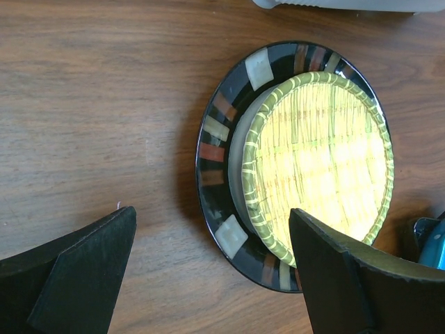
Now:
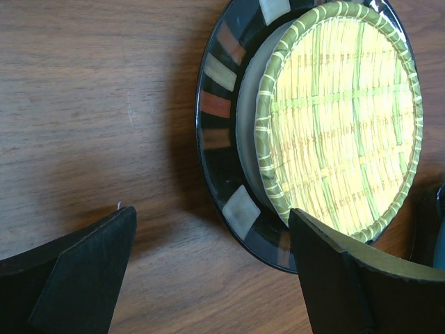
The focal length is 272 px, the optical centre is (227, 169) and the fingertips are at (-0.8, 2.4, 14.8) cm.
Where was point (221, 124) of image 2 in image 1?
[216, 166]
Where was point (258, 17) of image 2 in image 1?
[246, 85]
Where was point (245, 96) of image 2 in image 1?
[236, 145]
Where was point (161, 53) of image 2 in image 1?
[173, 111]
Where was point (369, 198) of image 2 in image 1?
[346, 229]
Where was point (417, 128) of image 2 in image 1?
[389, 169]
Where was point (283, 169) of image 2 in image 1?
[266, 202]
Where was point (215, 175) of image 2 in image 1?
[210, 206]
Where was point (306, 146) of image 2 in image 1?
[287, 184]
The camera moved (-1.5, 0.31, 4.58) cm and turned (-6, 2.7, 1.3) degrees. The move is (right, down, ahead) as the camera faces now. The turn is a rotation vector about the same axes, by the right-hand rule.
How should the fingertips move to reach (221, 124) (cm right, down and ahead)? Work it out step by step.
In image 1: (216, 166)
Lens distortion: small
With the camera's turn undone = (216, 166) rotated by (6, -2.7, -1.3) degrees = (203, 138)
Parallax in x = 203 − 221 = -18 px
Pixels from centre = 203 − 227 = -24 px
Depth = (focal length × move right − pixels from centre × move ahead) / parallax = (272 × (-1.5) − (-24) × 4.58) / (-18) = (-408 − (-109.92)) / (-18) = -298.08 / (-18) = 16.6 cm
Right of the camera = (x − centre x) × depth / focal length = (221 − 227) × 16.6 / 272 = -0.4 cm
Down from the camera = (y − centre y) × depth / focal length = (124 − 169) × 16.6 / 272 = -2.7 cm
From the fingertips = (right, down, depth) − fingertips = (-0.4, -2.7, 16.6) − (-0.8, 2.4, 14.8) = (0.4, -5.1, 1.8) cm
Between the fingers? no
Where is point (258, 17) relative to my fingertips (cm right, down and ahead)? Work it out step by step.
In image 1: (246, 85)
Lens distortion: small
With the camera's turn undone = (246, 85) rotated by (6, -2.7, -1.3) degrees = (231, 53)
Parallax in y = 53 − 17 = 36 px
Pixels from centre = 53 − 169 = -116 px
Depth = (focal length × move down − pixels from centre × move ahead) / parallax = (272 × 0.31 − (-116) × 4.58) / 36 = (84.32 − (-531.28)) / 36 = 615.6 / 36 = 17.1 cm
Right of the camera ≈ 2.0 cm
Down from the camera ≈ -9.7 cm
From the fingertips = (right, down, depth) − fingertips = (2.0, -9.7, 17.1) − (-0.8, 2.4, 14.8) = (2.8, -12.1, 2.3) cm
Between the fingers? no
